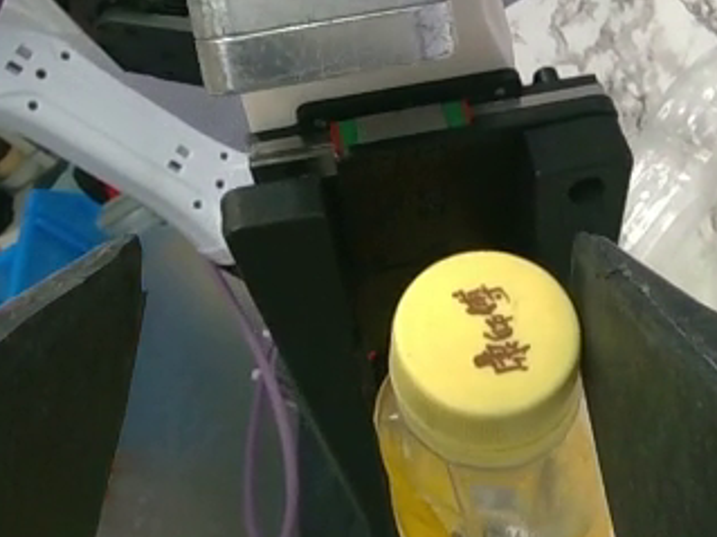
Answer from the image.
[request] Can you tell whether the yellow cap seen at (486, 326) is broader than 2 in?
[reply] no
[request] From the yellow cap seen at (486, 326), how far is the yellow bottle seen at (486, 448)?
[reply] about 1.9 cm
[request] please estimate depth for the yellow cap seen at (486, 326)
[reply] about 13.6 cm
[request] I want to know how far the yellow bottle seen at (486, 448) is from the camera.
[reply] about 13.6 cm
